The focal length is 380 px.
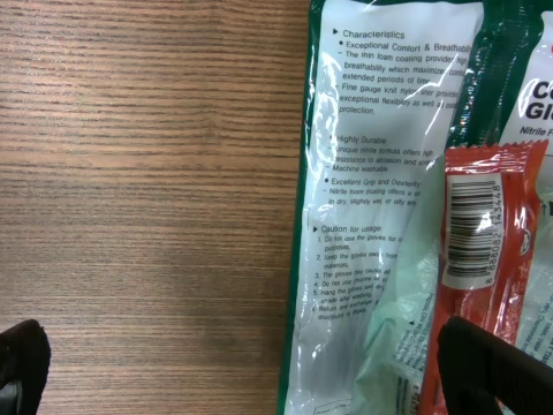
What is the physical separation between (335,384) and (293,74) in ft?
0.410

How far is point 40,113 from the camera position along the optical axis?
131 mm

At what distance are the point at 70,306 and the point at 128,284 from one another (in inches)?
1.07

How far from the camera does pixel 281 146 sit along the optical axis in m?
0.146

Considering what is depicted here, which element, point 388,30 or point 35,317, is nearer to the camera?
point 388,30

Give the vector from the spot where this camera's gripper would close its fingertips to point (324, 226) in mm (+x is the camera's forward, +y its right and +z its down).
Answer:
(46, 27, -27)

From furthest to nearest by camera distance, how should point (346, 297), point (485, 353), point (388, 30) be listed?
point (346, 297)
point (388, 30)
point (485, 353)

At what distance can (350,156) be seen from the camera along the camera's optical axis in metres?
0.135

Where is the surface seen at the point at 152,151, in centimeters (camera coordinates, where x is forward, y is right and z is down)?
(14.0, -4.8, -2.1)

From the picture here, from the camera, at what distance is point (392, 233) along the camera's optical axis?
0.483ft

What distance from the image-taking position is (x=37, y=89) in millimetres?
129

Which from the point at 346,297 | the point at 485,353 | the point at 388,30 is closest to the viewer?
the point at 485,353

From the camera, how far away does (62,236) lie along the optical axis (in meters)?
0.144

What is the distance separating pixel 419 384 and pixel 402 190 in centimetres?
7.2

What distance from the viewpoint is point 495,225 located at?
10.6cm

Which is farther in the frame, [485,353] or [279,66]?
[279,66]

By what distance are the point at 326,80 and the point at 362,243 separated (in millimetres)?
62

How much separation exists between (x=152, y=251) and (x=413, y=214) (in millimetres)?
103

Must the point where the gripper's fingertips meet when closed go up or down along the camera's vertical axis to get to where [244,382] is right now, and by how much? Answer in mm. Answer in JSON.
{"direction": "down", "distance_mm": 47}

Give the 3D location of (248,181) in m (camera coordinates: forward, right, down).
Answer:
(0.147, -0.011, -0.010)

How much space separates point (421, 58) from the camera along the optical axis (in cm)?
13.0

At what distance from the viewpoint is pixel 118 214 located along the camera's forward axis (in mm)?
144

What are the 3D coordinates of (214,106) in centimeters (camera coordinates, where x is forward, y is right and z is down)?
(13.9, -2.3, -3.8)

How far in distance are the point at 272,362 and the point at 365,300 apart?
5.3 cm

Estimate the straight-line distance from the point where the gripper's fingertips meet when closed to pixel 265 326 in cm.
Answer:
7.3

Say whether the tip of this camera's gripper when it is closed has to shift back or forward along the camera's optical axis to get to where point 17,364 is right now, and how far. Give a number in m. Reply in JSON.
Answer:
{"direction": "back", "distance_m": 0.022}
